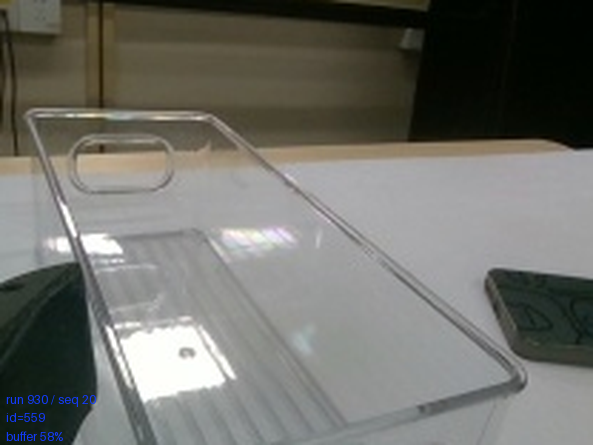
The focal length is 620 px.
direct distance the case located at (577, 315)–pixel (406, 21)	130 centimetres.
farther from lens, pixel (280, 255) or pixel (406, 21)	Pixel (406, 21).
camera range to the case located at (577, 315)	32 centimetres.
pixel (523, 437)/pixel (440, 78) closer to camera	Pixel (523, 437).
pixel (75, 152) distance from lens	33 centimetres.
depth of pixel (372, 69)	201 centimetres.
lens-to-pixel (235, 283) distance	32 centimetres.
